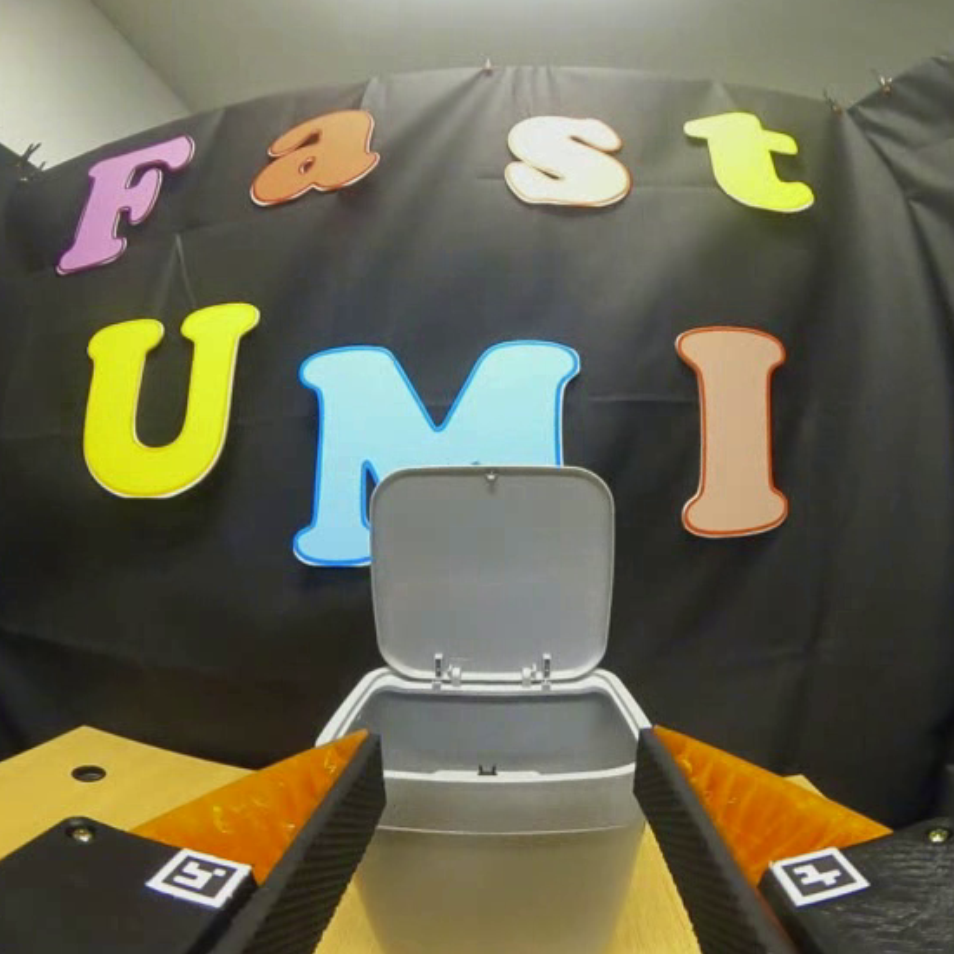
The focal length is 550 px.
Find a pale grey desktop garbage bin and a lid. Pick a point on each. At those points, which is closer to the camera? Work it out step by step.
Pale grey desktop garbage bin: at (500, 855), depth ≈ 23.9 cm
Lid: at (493, 531), depth ≈ 42.1 cm
Compare the depths: 23.9 < 42.1
Closer: pale grey desktop garbage bin
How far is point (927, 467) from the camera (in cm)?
60.6
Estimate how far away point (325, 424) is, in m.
0.65
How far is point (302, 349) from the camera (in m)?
0.66
